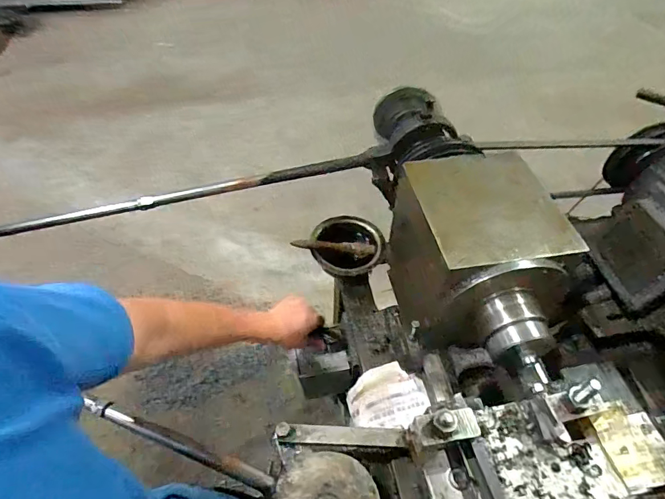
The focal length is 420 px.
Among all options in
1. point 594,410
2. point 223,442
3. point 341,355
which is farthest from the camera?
point 223,442

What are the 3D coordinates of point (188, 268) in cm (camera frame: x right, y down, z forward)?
(-60.1, 8.0, 177.6)

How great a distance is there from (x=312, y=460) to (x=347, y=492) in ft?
0.147

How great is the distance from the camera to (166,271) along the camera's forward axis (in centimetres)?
177.2

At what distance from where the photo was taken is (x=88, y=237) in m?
1.752

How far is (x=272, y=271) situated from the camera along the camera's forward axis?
5.833 feet

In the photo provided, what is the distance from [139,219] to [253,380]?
86.2 centimetres

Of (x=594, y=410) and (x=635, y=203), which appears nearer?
(x=594, y=410)

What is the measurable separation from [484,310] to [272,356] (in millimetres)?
1083

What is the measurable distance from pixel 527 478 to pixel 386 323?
1.143ft

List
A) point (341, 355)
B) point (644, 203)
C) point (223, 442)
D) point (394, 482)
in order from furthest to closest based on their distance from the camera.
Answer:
point (223, 442)
point (341, 355)
point (644, 203)
point (394, 482)

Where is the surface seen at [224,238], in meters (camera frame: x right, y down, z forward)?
(-0.455, -0.045, 1.792)

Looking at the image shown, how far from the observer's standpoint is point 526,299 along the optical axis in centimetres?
44.8

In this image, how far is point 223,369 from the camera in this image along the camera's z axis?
4.665 ft

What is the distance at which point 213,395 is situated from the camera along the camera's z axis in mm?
1374

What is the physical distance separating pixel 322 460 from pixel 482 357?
265mm

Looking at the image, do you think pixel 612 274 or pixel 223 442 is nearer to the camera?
pixel 612 274

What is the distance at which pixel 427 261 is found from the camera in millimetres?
678

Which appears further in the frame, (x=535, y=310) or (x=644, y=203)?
(x=644, y=203)

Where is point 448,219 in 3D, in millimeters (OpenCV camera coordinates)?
(130, -34, 477)

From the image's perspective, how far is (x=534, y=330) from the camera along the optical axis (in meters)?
0.430

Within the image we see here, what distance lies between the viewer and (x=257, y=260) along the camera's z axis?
1772mm

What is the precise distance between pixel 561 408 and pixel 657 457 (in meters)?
0.148
